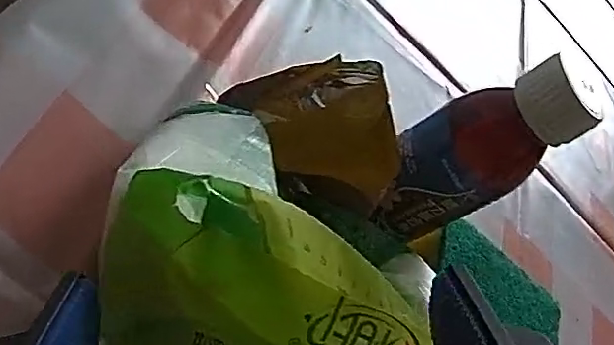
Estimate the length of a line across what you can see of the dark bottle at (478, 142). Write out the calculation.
Physical span ≈ 4.2 cm
Edges: (451, 100), (510, 191)
Apparent span = √((510 − 451)² + (191 − 100)²) = 108 px
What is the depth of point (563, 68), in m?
0.194
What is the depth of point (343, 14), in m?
0.331
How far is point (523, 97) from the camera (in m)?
0.205
